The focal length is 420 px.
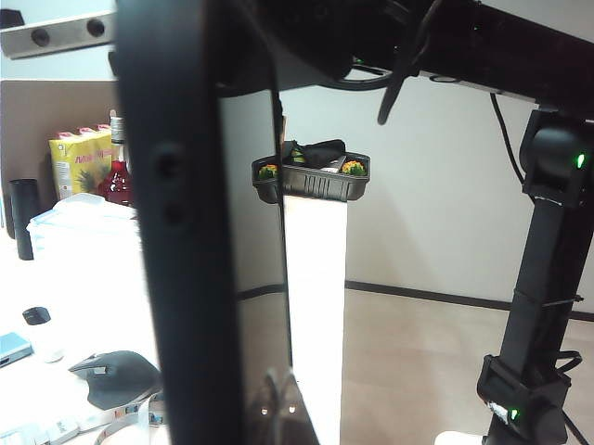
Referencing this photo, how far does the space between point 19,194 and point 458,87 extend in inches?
72.08

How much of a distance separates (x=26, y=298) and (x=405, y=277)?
75.89 inches

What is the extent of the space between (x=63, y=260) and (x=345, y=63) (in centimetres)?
77.8

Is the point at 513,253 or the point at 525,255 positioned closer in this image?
the point at 525,255

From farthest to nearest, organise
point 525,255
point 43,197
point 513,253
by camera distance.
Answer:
point 513,253, point 43,197, point 525,255

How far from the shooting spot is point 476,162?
209.2 cm

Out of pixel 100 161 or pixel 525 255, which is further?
pixel 100 161

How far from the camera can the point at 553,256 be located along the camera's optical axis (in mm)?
380

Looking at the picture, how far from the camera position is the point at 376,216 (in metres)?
2.259

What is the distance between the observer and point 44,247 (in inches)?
30.17

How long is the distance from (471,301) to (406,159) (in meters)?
0.876

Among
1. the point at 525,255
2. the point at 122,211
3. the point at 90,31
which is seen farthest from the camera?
the point at 122,211

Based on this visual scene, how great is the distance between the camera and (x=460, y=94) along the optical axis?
6.567 ft

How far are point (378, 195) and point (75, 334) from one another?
1.767 metres

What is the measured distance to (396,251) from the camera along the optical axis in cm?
230.4

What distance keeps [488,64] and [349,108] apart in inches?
73.80

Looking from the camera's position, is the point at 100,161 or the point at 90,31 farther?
the point at 100,161

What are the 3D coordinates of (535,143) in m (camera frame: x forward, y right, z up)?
(0.378, 0.206, 0.072)

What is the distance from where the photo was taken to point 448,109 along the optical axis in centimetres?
203.3

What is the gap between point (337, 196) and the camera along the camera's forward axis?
1463 millimetres

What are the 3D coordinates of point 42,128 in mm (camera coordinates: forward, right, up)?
(892, -554, 201)

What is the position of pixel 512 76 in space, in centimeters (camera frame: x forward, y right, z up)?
(29.5, 14.5, 10.3)

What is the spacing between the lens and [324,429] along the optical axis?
52.0cm
